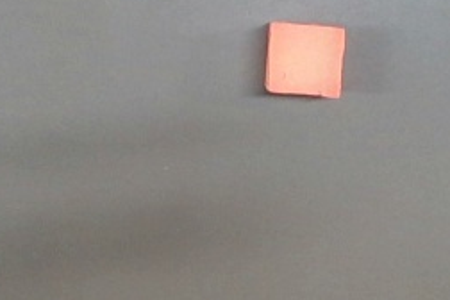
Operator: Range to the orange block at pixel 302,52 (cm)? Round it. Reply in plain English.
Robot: Close to 59cm.
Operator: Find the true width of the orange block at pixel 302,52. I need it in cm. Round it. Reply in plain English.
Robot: I'd estimate 6cm.
